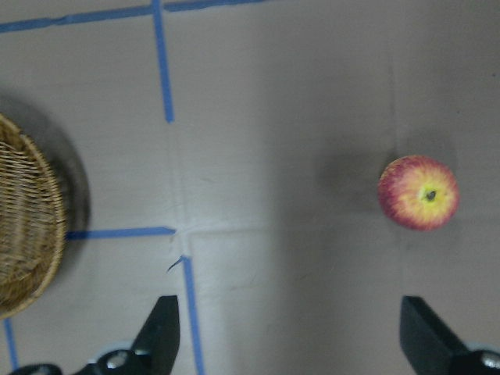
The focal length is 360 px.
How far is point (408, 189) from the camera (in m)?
0.319
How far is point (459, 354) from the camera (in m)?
0.109
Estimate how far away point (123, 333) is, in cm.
42.1
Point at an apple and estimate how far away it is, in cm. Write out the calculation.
Pixel: (419, 197)
Endpoints: (418, 155), (418, 230)
Span in the image = 230 - 155 = 75 px
Actual span ≈ 6.8 cm
Depth = focal length * actual span / span in the image = 360 * 6.8 / 75 = 32.6 cm
